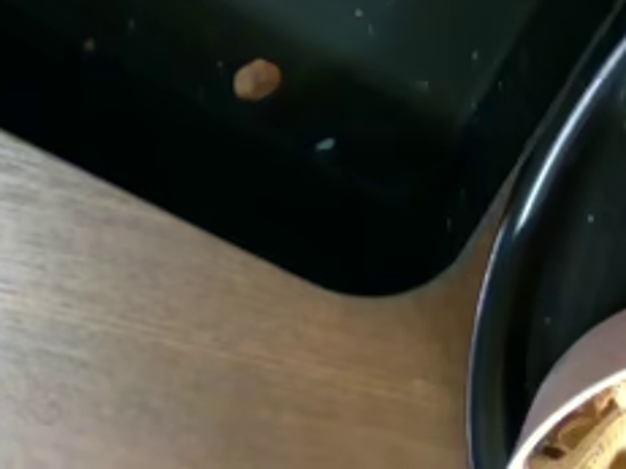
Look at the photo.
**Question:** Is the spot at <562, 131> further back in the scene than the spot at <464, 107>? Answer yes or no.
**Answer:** No.

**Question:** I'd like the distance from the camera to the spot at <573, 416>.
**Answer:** 0.234 metres.

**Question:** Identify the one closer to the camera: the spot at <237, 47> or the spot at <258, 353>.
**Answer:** The spot at <237, 47>.

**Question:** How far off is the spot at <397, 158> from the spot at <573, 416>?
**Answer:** 0.085 metres.

